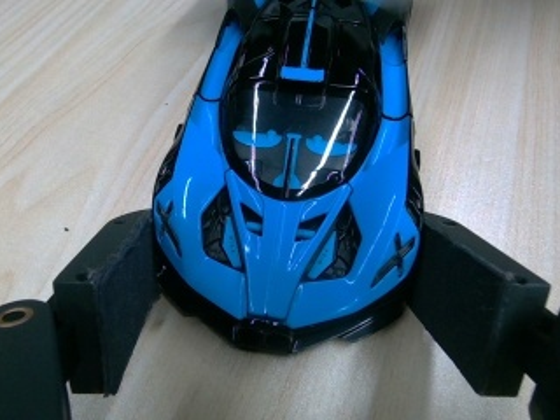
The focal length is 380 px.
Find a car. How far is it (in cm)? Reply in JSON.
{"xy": [287, 195], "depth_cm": 8.5}
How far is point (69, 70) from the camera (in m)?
0.158
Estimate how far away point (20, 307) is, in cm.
6.3
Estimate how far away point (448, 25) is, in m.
0.162
